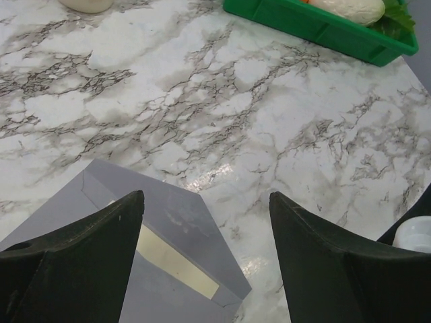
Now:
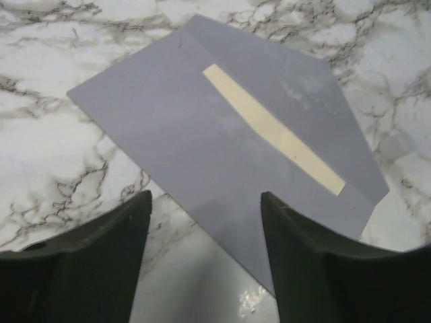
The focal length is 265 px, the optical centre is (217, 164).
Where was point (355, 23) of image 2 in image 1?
[252, 91]
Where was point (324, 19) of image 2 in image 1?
[225, 93]
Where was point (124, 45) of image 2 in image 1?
[60, 147]
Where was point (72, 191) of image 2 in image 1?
hidden
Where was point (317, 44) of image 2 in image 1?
[217, 117]
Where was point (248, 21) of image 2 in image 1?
[159, 107]
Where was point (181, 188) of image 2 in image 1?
hidden
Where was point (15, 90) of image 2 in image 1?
out of view
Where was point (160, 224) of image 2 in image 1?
hidden
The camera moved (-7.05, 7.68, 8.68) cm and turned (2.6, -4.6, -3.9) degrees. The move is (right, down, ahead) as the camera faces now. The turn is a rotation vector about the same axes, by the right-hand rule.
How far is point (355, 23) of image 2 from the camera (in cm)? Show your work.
Same point in image 1: (252, 91)
Lens distortion: small
Corrected for the turn = (252, 91) rotated by (-2.6, 4.6, 3.9) degrees = (278, 106)
Shift in y = 106 − 23 = 83 px
Pixels from centre = 106 − 164 = -58 px
Depth = (focal length × move down − pixels from centre × move ahead) / shift = (265 × 7.68 − (-58) × 8.68) / 83 = (2035.2 − (-503.44)) / 83 = 2538.64 / 83 = 30.6 cm
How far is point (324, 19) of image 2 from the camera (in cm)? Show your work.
Same point in image 1: (225, 93)
Lens distortion: small
Corrected for the turn = (225, 93) rotated by (-2.6, 4.6, 3.9) degrees = (251, 107)
Shift in y = 107 − 19 = 88 px
Pixels from centre = 107 − 164 = -57 px
Depth = (focal length × move down − pixels from centre × move ahead) / shift = (265 × 7.68 − (-57) × 8.68) / 88 = (2035.2 − (-494.76)) / 88 = 2529.96 / 88 = 28.7 cm
